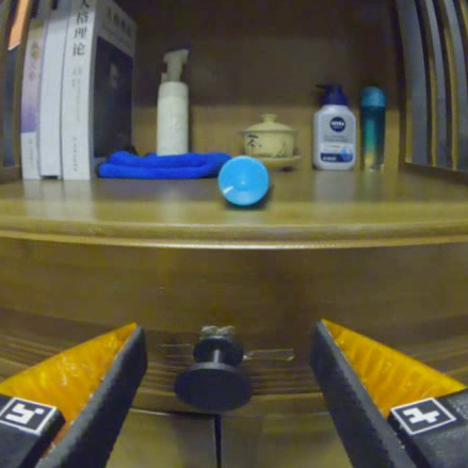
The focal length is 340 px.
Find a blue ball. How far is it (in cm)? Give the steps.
Location: (243, 179)
Edge pixels: (218, 182), (271, 182)
Apparent span = 271 - 218 = 53 px
Real span ≈ 3.4 cm
Depth = focal length · real span / apparent span = 340 · 3.4 / 53 = 21.8 cm
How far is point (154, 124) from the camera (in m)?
0.52
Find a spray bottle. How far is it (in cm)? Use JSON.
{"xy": [174, 105], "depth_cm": 46.7}
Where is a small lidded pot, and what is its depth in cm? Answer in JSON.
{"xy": [270, 139], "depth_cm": 44.2}
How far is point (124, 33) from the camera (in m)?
0.43
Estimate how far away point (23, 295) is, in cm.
15.5
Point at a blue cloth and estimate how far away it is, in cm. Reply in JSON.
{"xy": [163, 164], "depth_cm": 39.0}
